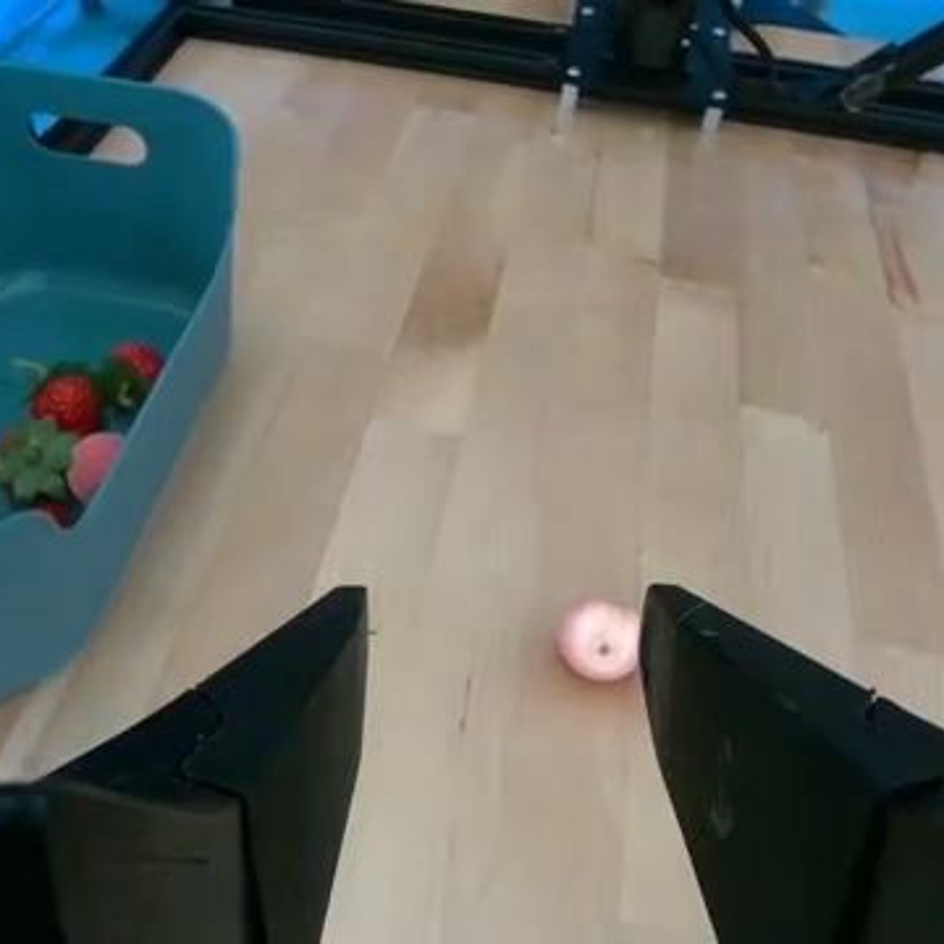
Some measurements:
Left or right of the claw is the red strawberry located at x=66, y=402? left
how far ahead along the gripper direction is the red strawberry located at x=66, y=402
Answer in millimetres. Roughly is fine. roughly 279 millimetres
